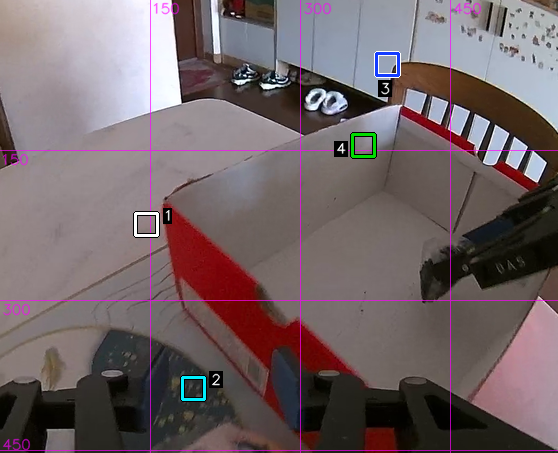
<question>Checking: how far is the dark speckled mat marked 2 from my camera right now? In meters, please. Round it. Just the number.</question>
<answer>0.26</answer>
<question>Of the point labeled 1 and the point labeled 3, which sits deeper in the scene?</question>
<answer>point labeled 3</answer>
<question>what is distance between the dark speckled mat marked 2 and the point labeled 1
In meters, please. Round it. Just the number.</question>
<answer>0.19</answer>
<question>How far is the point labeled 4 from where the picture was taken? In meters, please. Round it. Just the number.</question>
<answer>0.38</answer>
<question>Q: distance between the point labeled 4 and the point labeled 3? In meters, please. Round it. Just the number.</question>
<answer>1.86</answer>
